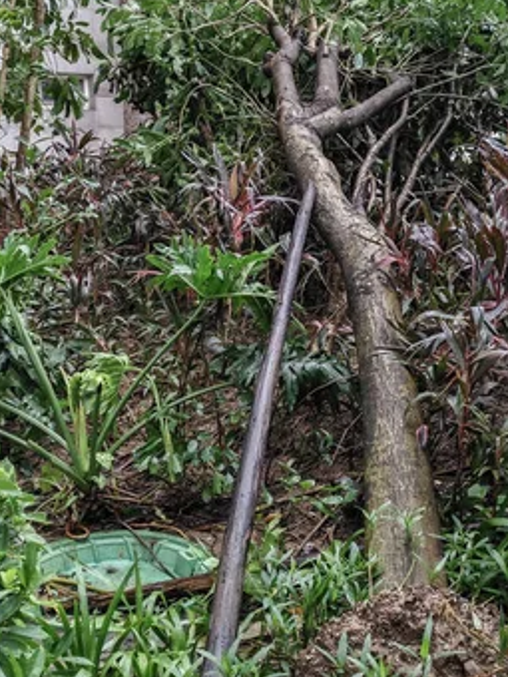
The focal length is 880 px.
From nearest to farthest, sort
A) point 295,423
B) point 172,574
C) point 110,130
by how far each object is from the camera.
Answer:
point 172,574, point 295,423, point 110,130

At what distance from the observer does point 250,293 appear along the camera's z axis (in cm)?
248

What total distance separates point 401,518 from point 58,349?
1.46 m

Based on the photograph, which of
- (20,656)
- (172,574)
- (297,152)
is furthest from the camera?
(297,152)

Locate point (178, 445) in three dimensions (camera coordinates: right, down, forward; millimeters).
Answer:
(-224, 317, 2635)

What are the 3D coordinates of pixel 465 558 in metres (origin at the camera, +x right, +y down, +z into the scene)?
(0.43, 0.45, 1.78)

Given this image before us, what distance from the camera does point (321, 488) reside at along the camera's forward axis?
7.62 ft

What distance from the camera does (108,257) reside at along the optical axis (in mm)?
3718

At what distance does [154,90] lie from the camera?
4930 millimetres

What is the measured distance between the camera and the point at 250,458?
1877 millimetres

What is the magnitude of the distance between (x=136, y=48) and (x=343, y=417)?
2.86 metres

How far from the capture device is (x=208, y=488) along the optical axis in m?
2.47

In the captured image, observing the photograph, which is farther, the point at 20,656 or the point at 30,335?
the point at 30,335

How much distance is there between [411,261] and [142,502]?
1076 millimetres

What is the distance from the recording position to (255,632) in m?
1.69

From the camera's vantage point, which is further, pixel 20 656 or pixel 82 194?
pixel 82 194

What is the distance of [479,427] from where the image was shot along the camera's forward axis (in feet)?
6.69

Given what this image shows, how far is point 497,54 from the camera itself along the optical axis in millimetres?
4346

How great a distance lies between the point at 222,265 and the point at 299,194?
1355 mm

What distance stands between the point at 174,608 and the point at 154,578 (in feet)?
1.12

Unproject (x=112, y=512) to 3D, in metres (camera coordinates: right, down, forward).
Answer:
(-0.39, 0.49, 2.48)

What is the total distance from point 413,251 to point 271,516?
972 millimetres

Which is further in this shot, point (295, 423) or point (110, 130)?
point (110, 130)
